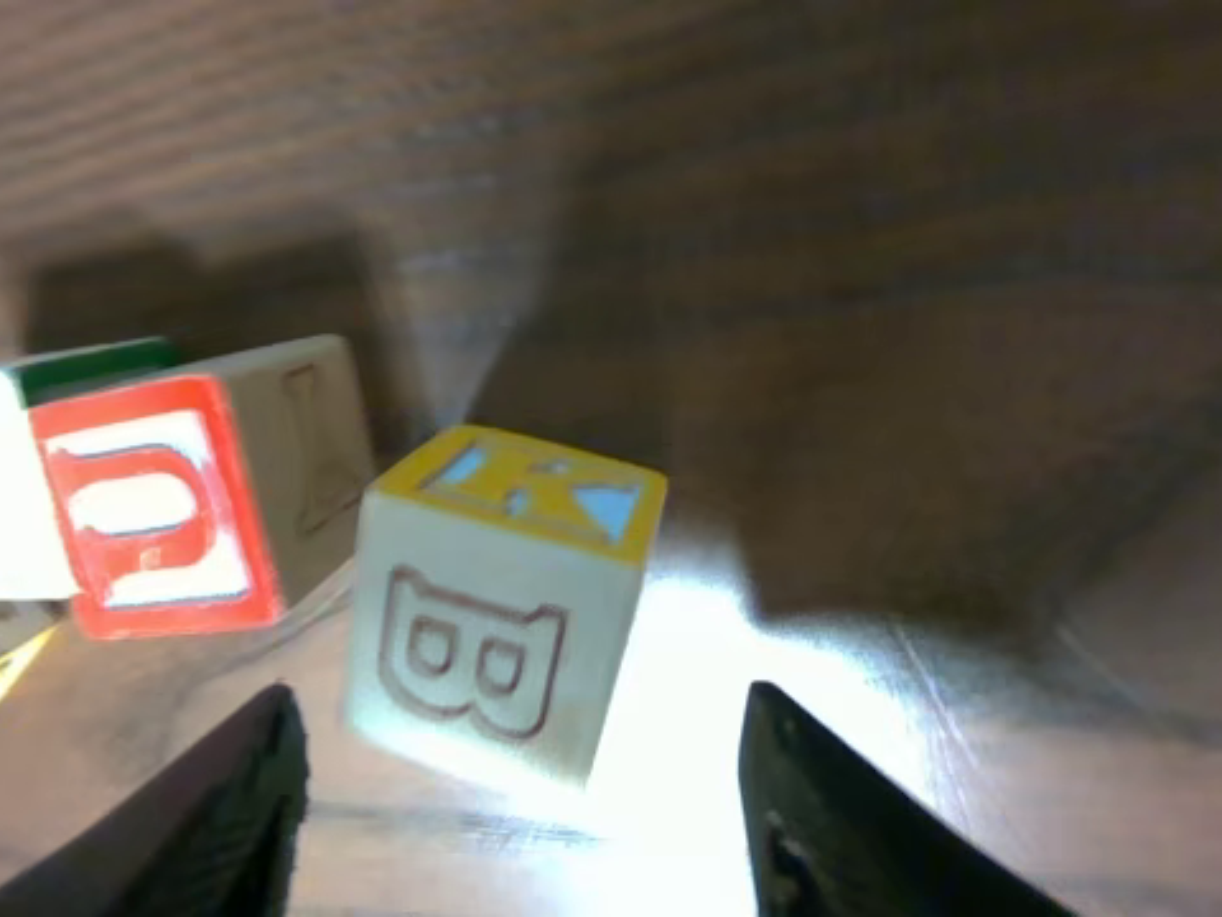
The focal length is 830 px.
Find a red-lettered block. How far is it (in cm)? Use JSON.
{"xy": [207, 462], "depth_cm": 9.1}
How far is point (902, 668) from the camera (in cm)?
10.5
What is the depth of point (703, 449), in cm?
10.5
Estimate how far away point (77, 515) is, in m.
0.098
